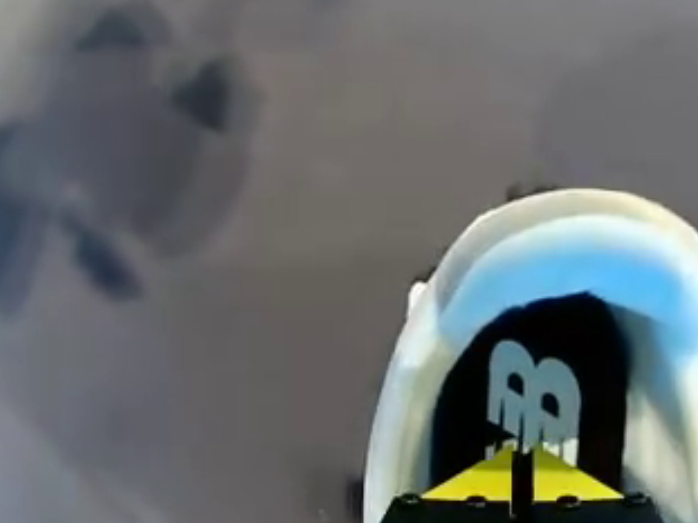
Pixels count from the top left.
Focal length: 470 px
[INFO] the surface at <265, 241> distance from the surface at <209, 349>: 5.3 centimetres
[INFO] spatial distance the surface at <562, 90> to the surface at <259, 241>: 15.1 centimetres
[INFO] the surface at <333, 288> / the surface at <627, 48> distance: 17.9 centimetres
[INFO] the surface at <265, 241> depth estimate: 20.8 centimetres
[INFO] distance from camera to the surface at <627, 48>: 18.4 centimetres
